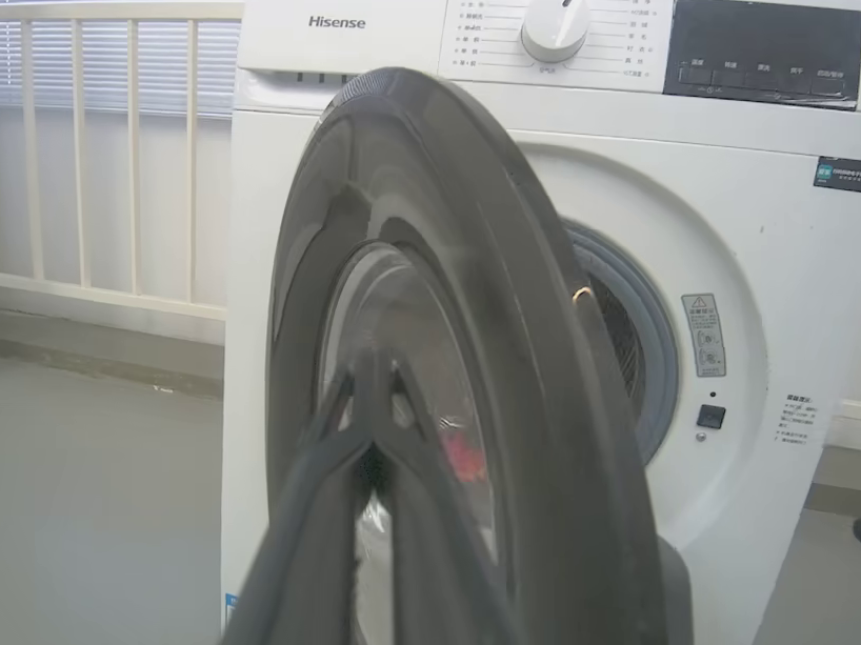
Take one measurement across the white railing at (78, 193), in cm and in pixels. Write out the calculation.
Actual size ≈ 83.1 cm
Edge pixels: (78, 4), (78, 298)
Size in pixels = 298 - 4 = 294 px
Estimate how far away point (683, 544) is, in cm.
48.0
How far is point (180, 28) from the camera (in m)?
1.29
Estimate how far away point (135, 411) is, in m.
1.32
